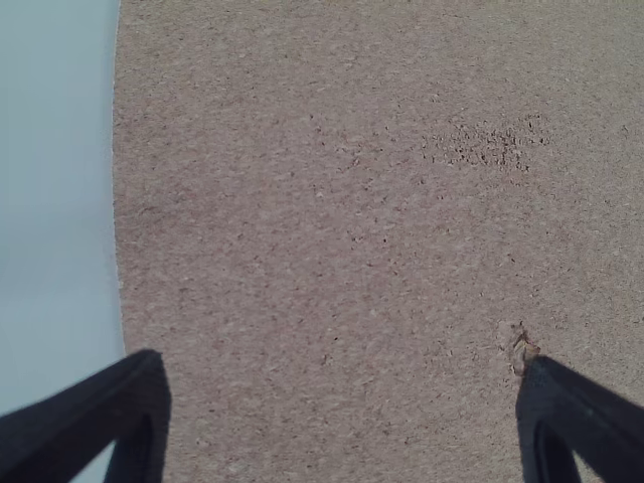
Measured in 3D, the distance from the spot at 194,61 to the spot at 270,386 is 4.4 inches.
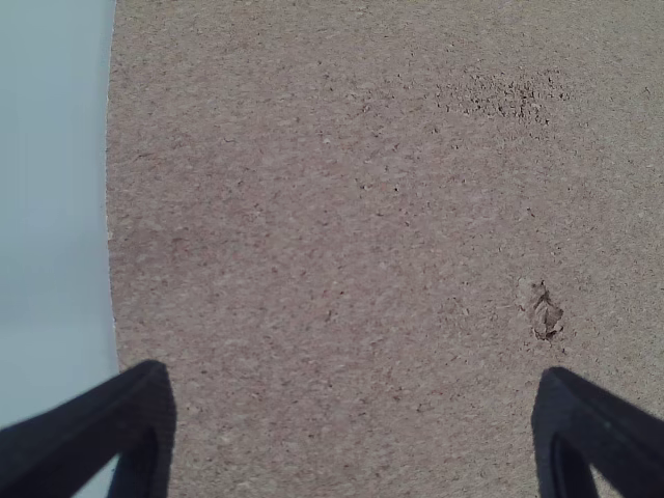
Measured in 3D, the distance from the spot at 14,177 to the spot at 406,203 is 4.8 inches.
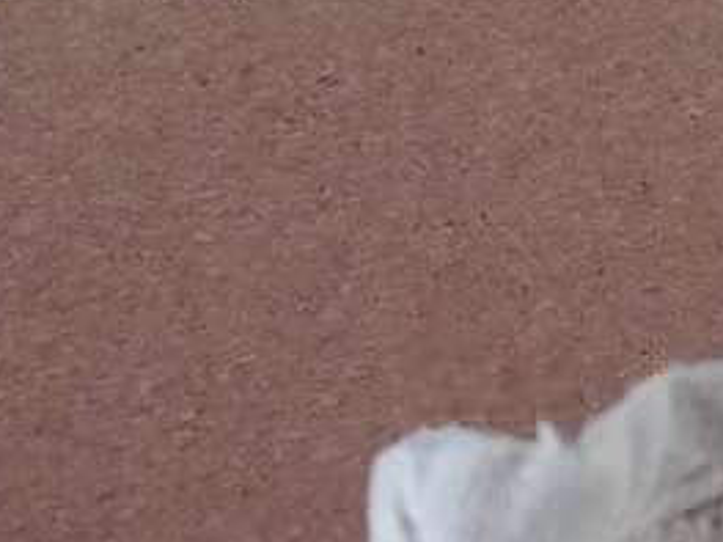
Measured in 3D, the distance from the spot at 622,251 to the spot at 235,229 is 2.3 inches.
